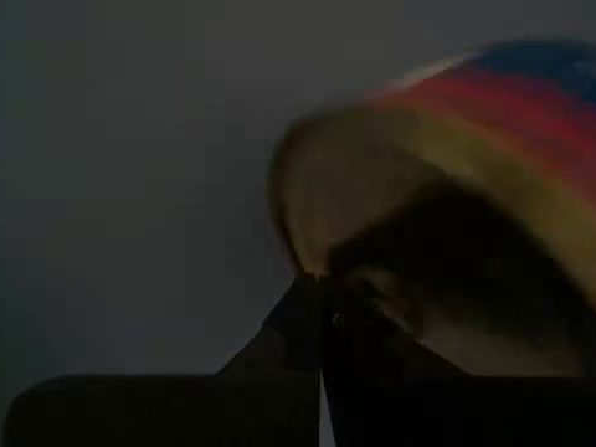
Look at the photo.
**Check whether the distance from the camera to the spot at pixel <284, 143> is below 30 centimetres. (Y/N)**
Y

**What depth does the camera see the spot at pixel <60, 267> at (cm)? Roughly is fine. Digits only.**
12

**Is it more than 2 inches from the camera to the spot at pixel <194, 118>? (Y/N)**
Y

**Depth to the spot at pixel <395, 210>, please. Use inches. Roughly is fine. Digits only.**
5

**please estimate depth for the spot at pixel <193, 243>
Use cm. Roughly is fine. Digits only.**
13

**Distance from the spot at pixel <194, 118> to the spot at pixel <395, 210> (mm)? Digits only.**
66

